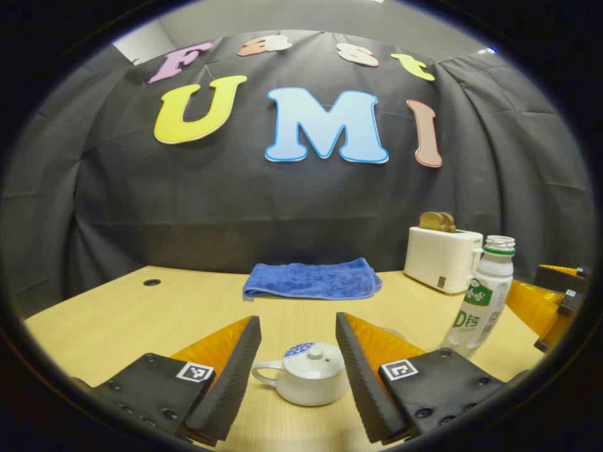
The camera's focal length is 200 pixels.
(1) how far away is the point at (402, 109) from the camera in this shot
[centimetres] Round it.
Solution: 57 cm
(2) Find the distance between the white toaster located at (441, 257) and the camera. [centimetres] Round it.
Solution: 40 cm
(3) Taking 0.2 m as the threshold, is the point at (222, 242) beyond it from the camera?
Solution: yes
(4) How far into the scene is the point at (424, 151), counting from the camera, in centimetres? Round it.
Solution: 58 cm
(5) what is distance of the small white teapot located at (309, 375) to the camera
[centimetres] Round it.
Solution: 11 cm
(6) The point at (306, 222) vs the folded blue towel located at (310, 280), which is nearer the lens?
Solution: the folded blue towel located at (310, 280)
